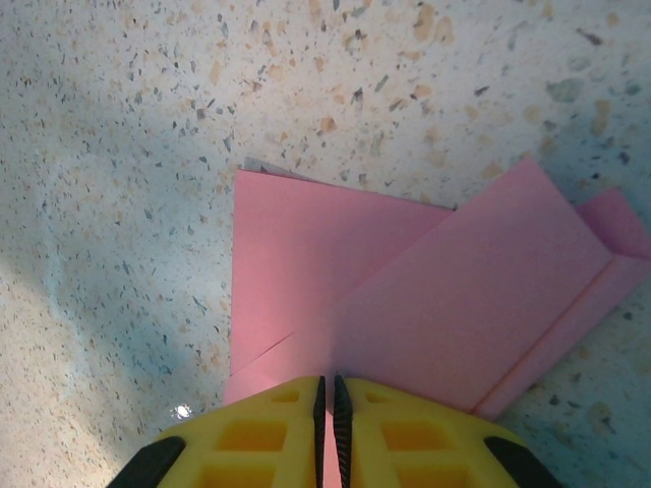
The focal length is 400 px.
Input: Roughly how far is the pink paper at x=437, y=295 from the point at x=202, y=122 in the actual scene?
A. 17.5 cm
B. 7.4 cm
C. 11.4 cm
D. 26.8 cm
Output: B
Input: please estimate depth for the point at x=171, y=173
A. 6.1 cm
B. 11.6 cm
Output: B
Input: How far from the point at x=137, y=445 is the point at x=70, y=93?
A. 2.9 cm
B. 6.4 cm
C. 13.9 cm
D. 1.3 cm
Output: C
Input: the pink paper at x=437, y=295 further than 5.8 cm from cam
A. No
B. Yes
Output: B
